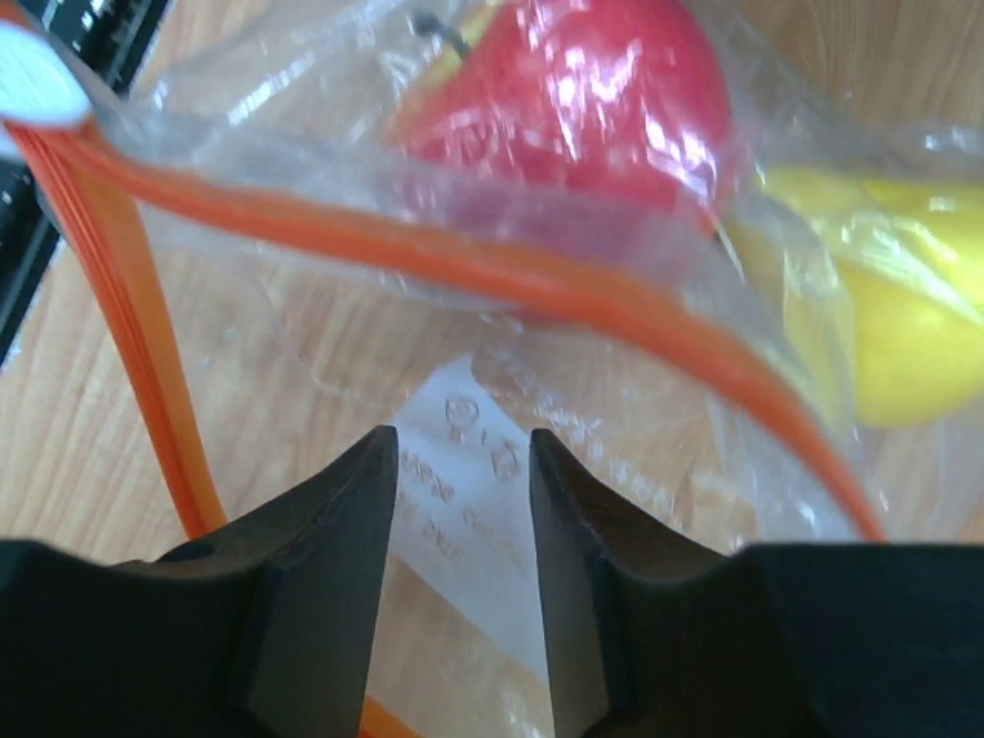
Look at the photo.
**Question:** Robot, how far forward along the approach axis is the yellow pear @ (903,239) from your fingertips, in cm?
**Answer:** 4.7 cm

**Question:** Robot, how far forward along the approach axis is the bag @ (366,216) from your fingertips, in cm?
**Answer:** 6.0 cm

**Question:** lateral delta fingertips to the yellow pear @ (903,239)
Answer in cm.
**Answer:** 11.8 cm right

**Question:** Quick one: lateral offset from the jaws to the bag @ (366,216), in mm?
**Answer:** 28 mm left

